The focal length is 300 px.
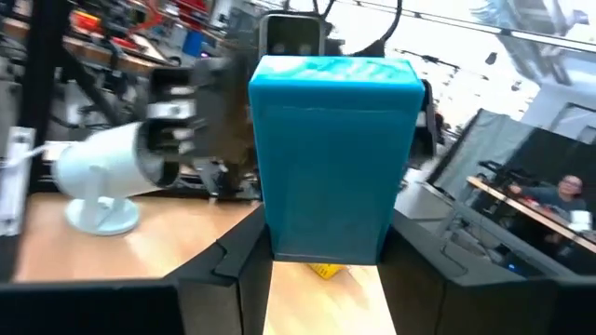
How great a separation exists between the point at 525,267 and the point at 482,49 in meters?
3.463

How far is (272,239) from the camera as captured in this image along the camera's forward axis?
97 millimetres

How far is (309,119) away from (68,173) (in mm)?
473

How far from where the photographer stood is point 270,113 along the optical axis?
7.2 cm

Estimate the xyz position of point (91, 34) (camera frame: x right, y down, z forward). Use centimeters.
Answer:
(-105.9, -68.7, 153.9)

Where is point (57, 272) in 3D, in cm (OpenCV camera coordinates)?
(-29.8, 13.0, 37.1)

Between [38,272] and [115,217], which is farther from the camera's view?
[115,217]

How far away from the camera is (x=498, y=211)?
2.994 m

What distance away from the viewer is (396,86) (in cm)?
6.7

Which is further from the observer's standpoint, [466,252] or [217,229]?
[217,229]

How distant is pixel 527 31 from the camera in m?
4.314

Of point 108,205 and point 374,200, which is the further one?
point 108,205

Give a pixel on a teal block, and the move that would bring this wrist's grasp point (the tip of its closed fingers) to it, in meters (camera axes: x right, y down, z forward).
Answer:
(331, 158), offset (-0.002, -0.021, -0.030)

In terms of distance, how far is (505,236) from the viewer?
9.533ft

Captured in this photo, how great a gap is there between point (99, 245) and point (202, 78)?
1.214 feet

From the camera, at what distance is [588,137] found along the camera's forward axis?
3.533 m

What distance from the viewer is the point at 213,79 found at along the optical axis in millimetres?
189

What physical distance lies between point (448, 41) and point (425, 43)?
355 millimetres
